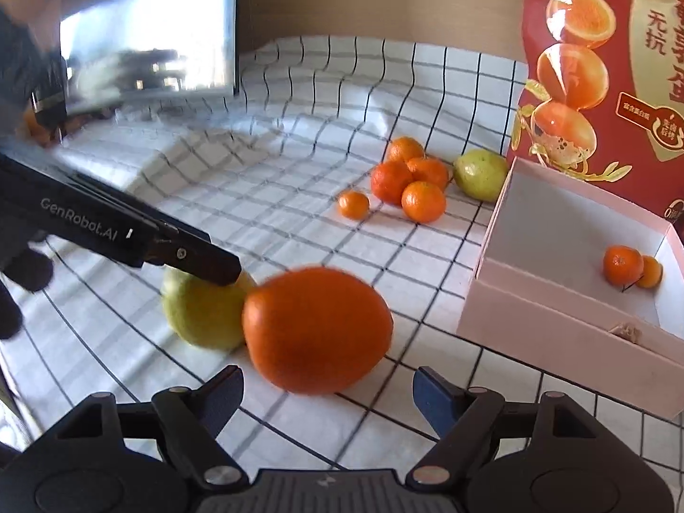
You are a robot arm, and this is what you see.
(1) How wide is the mandarin @ (424, 203), for grasping purposes (mm)?
Solution: 43 mm.
(2) Which is nearest the camera out of the box and the mandarin @ (424, 203)?
Solution: The box.
